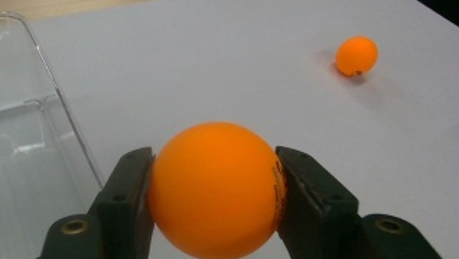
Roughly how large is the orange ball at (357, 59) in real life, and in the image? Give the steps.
Real size ≈ 3.8 cm
Opposite edges: (357, 36), (357, 74)
Size in the image = 74 − 36 = 38 px
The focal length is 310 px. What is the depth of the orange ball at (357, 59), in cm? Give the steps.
Distance = focal length × real size / size in the image = 310 × 3.8 / 38 = 31.0 cm
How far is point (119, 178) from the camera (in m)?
0.083
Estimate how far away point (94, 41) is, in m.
0.311
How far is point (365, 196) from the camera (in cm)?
25.5
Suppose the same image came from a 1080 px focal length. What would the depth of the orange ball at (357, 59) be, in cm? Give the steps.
Distance = focal length × real size / size in the image = 1080 × 3.8 / 38 = 108.0 cm
